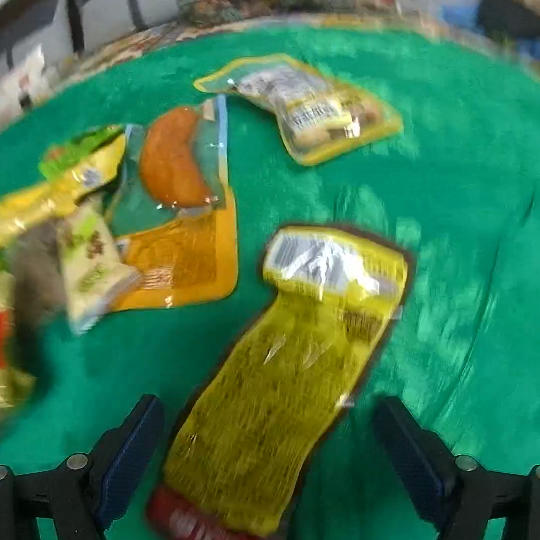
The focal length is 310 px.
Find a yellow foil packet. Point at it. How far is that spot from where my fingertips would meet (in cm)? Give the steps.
Where the fingertips would meet: pixel (269, 400), depth ~ 12.9 cm
Yellow foil packet: pixel (241, 447), depth ~ 10.8 cm
Forward = object depth - fingertip depth = 10.8 - 12.9 = -2.1 cm
Right of the fingertips ~ -1.1 cm
Down from the fingertips ~ 1.3 cm
Total distance = sqrt(forward**2 + right**2 + down**2) = sqrt((-2.1)**2 + (-1.1)**2 + 1.3**2) = 2.7 cm
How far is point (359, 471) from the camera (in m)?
0.10
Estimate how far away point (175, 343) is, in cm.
12.9
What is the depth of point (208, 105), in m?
0.18
